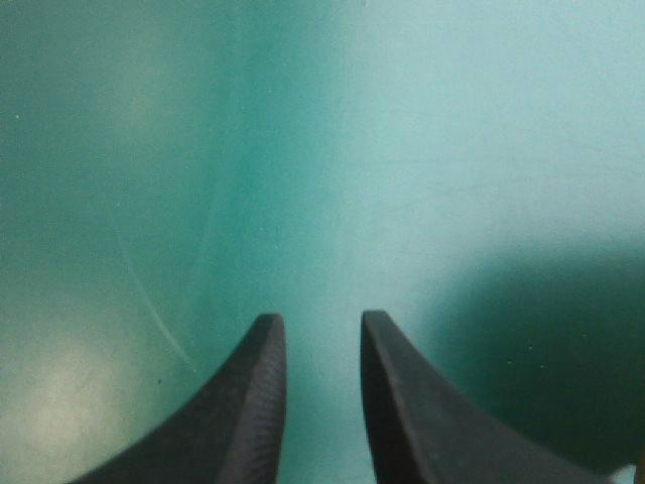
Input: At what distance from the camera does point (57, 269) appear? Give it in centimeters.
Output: roughly 24.1 cm
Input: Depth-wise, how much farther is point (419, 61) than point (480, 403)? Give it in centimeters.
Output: roughly 5.3 cm
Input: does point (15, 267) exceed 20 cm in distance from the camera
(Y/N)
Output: Y
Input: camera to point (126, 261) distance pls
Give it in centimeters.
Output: roughly 24.5 cm
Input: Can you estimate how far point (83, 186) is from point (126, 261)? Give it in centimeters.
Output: roughly 4.6 cm
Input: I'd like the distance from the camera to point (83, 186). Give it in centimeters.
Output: roughly 25.4 cm
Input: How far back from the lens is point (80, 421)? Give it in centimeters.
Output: roughly 22.3 cm
